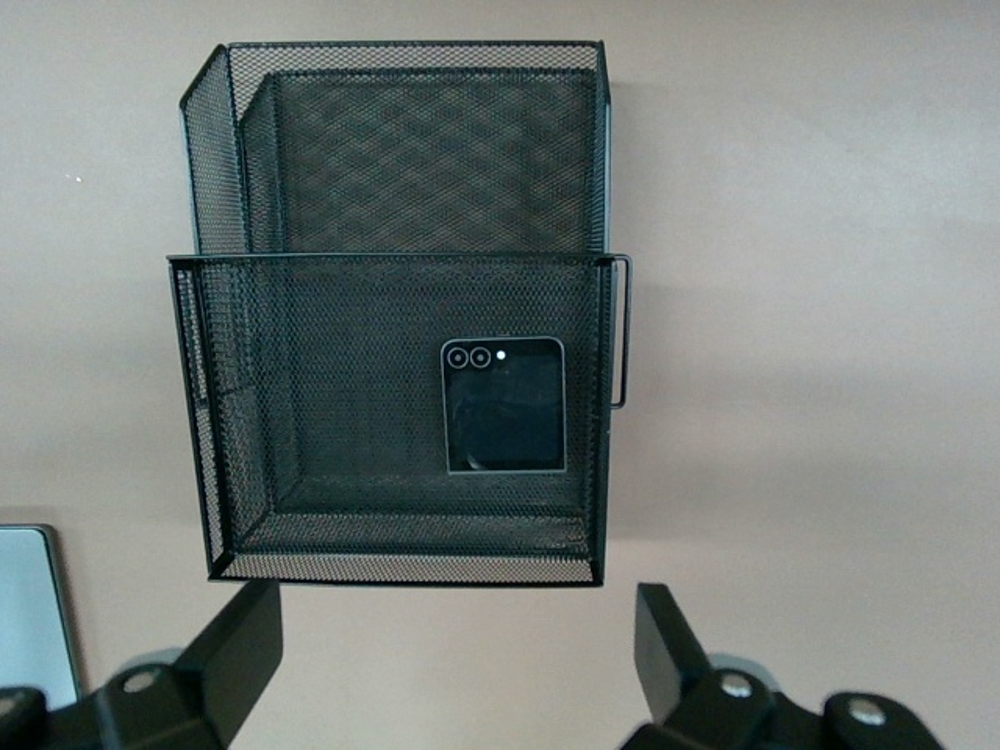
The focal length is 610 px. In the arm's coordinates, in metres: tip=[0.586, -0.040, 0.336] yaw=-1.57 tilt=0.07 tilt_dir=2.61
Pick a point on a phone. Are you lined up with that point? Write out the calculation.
Phone: at (502, 383)
Where the gripper would land: (495, 417)
Offset right in the picture ≈ 0.005 m
Offset up in the picture ≈ 0.021 m
Picture right, in the arm's axes = (cos(yaw), sin(yaw)) = (cos(-1.57), sin(-1.57)) = (0.001, -1.000)
Picture up, in the arm's axes = (-sin(yaw), cos(yaw)) = (1.000, 0.001)
Move = offset right × picture right + offset up × picture up = 0.005 × (0.001, -1.000) + 0.021 × (1.000, 0.001) = (0.021, -0.005) m
Target = tip + move = (0.586, -0.040) + (0.021, -0.005) = (0.607, -0.045) m
Length of the move = √(0.021² + (-0.005)²) = 0.022 m
Lined up (within 0.02 m)? 0.022 ≥ 0.02, so no
